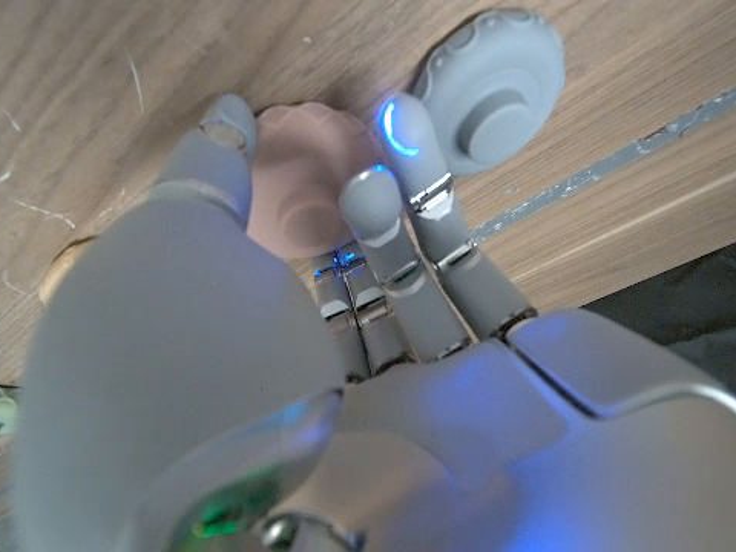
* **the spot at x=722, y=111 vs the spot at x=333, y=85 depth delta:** 5 cm
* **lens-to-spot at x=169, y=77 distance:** 10 cm
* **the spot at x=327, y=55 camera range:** 10 cm
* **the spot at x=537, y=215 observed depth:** 19 cm
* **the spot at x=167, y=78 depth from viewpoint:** 10 cm
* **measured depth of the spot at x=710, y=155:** 18 cm
